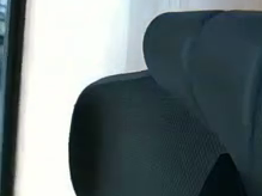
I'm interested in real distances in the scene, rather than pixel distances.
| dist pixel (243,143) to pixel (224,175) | 1 centimetre |
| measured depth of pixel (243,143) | 8 centimetres |
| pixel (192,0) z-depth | 24 centimetres |
